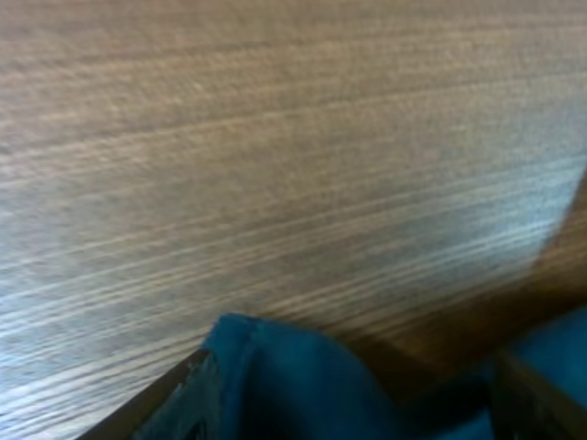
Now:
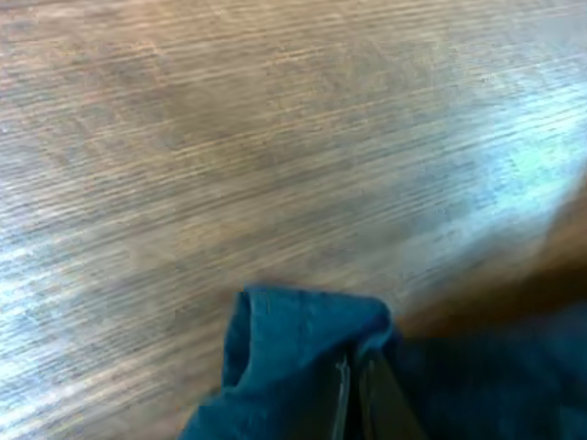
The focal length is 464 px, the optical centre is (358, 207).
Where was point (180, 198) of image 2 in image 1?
[327, 213]
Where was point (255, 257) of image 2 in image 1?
[365, 248]
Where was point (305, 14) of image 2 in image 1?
[394, 116]
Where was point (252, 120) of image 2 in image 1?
[365, 173]
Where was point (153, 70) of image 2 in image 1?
[316, 145]
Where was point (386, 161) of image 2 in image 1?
[439, 200]
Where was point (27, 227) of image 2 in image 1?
[255, 221]
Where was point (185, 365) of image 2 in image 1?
[327, 305]
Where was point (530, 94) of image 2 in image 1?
[528, 165]
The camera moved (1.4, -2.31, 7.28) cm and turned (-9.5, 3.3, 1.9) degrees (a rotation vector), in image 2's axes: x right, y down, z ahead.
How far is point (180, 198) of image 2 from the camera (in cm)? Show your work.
In image 1: (327, 213)
Lens distortion: small
Corrected for the turn = (327, 213) rotated by (9.5, -3.3, -1.9) degrees = (298, 137)
Disparity in x = 298 − 180 = 118 px
Pixels from centre = 298 − 358 = -60 px
Depth = (focal length × move right − pixels from centre × move ahead) / disparity = (464 × 1.4 − (-60) × 7.28) / 118 = (649.6 − (-436.8)) / 118 = 1086.4 / 118 = 9.2 cm
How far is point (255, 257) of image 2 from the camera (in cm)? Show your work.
In image 1: (365, 248)
Lens distortion: small
Corrected for the turn = (365, 248) rotated by (9.5, -3.3, -1.9) degrees = (338, 171)
Disparity in y = 171 − 257 = -86 px
Pixels from centre = 171 − 207 = -36 px
Depth = (focal length × move down − pixels from centre × move ahead) / disparity = (464 × (-2.31) − (-36) × 7.28) / (-86) = (-1071.84 − (-262.08)) / (-86) = -809.76 / (-86) = 9.4 cm
